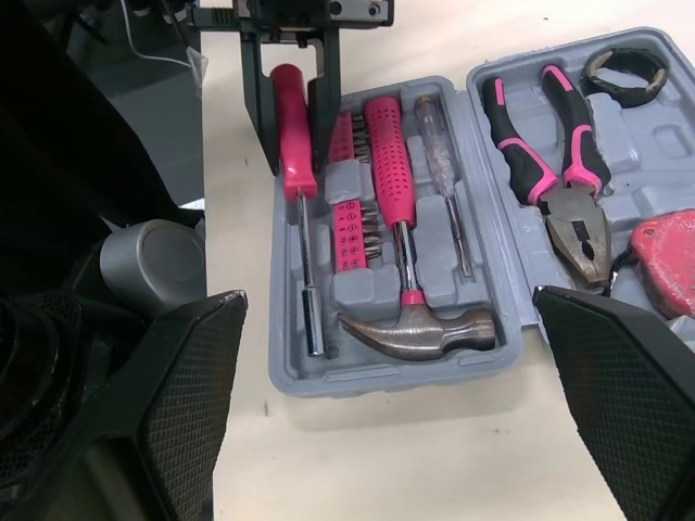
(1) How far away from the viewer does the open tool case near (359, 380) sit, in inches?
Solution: 7.6
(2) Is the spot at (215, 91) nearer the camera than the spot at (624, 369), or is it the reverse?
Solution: spot at (624, 369)
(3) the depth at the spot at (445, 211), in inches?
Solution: 9.0
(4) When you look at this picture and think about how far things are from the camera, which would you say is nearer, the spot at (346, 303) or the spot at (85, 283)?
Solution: spot at (346, 303)
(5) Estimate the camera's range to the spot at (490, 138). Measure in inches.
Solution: 9.7
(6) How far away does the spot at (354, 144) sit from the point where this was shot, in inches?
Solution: 10.7
